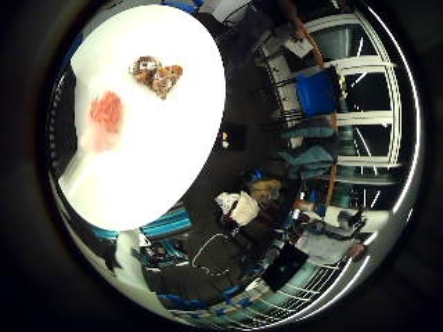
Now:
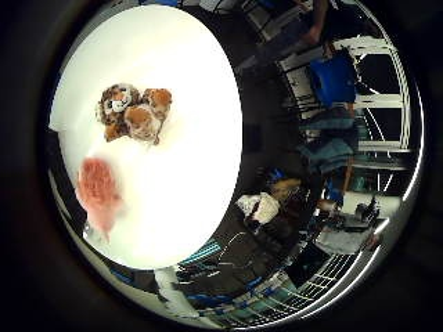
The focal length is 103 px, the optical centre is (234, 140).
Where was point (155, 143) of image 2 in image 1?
[162, 98]
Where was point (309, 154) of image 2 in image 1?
[289, 158]
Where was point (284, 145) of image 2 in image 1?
[269, 153]
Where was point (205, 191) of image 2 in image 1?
[187, 145]
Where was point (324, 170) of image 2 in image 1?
[304, 177]
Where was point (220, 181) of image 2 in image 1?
[200, 141]
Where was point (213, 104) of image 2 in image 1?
[206, 86]
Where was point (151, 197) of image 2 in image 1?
[144, 137]
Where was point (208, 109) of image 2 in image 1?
[202, 89]
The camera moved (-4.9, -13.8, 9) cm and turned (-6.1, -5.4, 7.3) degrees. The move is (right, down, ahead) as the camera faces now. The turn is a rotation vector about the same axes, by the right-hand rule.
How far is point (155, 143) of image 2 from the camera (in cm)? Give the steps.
Same point in image 1: (162, 98)
Lens distortion: too large to triangulate
Depth by eye ≈ 18.5 cm
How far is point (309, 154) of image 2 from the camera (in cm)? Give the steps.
Same point in image 1: (289, 158)
Lens distortion: too large to triangulate
Depth by eye ≈ 93.2 cm
